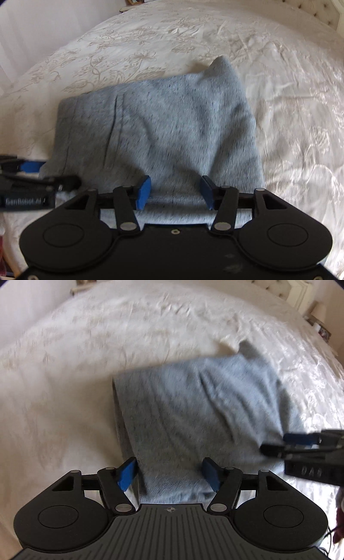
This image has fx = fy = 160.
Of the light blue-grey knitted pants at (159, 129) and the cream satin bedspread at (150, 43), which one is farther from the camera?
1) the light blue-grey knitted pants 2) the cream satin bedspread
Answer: 2
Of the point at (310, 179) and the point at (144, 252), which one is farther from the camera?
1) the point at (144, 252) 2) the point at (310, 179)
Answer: 2
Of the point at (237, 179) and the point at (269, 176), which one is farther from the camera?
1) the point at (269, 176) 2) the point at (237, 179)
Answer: 1
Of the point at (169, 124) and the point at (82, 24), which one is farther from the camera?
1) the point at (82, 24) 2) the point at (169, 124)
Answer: 1
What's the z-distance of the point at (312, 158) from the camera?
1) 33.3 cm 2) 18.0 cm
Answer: 2
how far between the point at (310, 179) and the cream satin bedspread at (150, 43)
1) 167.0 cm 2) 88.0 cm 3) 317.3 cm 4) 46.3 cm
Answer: 4
